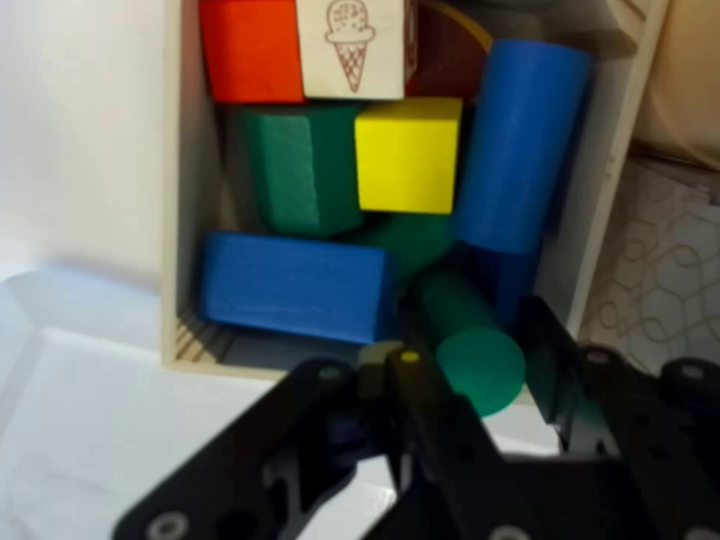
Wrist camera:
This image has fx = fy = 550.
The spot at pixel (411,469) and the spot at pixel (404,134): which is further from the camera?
The spot at pixel (404,134).
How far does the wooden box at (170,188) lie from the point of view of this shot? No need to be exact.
15 cm.
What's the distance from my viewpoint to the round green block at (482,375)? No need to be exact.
15 cm.
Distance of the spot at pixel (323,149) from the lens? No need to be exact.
16 cm.
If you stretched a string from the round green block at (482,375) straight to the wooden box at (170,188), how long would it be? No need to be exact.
10 cm.
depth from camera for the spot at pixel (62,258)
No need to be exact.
22 cm.
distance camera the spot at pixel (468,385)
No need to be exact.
15 cm.
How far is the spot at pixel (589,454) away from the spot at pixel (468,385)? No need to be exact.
5 cm.
